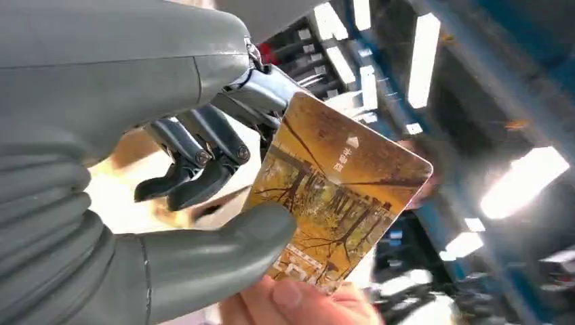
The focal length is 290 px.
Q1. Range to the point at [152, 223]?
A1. 52.9 cm

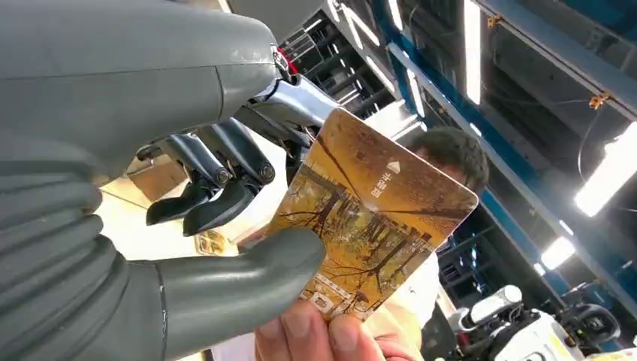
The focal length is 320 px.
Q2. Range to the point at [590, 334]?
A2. 150.7 cm

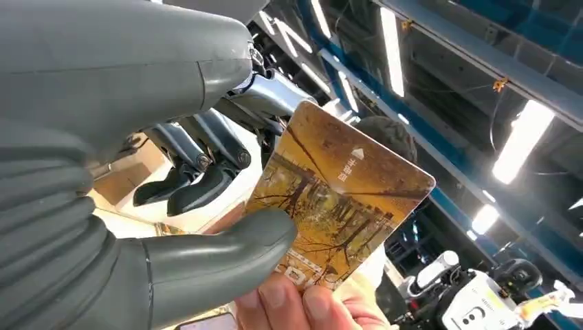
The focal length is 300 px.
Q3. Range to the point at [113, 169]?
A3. 49.9 cm

